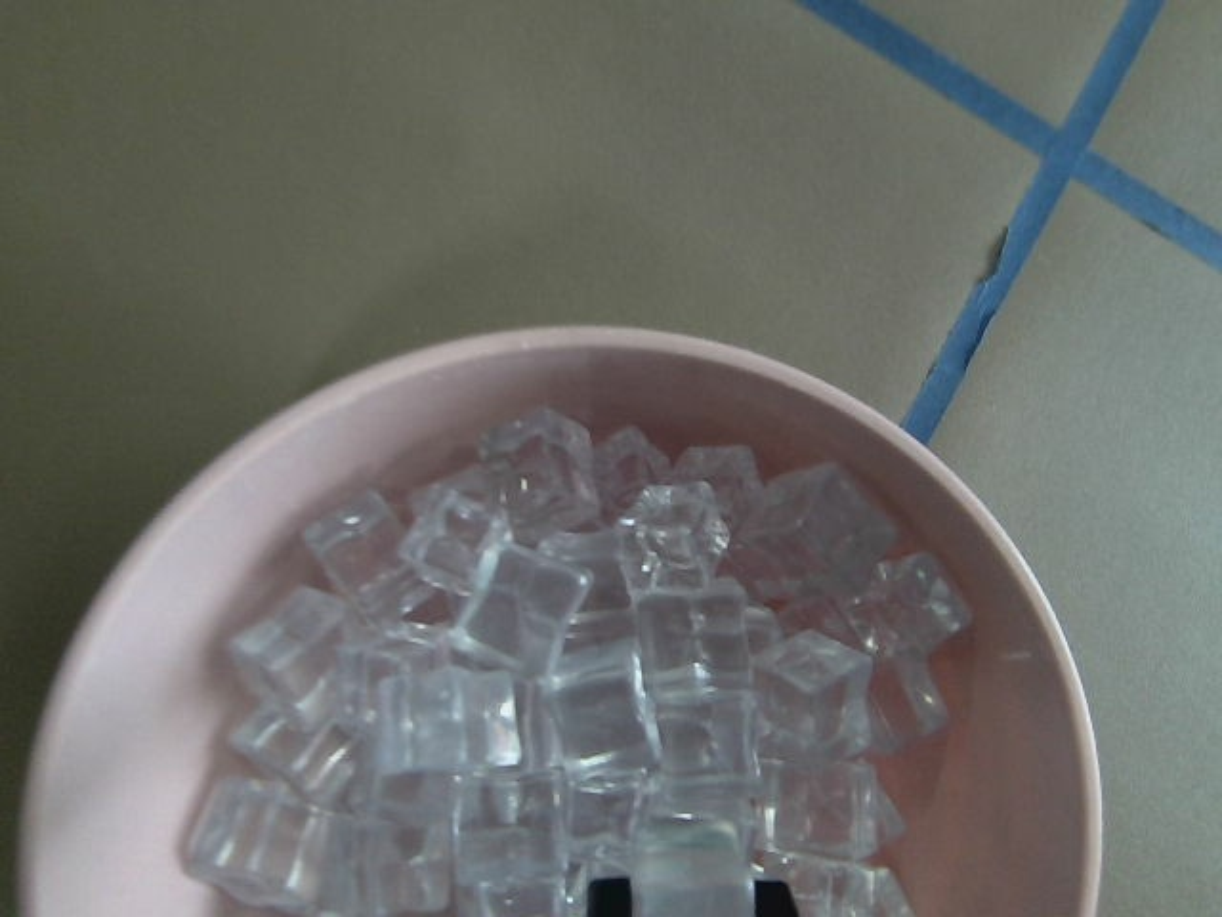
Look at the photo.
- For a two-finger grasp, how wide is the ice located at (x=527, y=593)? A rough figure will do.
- Approximately 21 mm.
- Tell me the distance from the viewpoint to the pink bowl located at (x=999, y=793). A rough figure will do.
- Approximately 197 mm.
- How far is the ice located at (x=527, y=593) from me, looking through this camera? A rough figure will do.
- Approximately 189 mm.
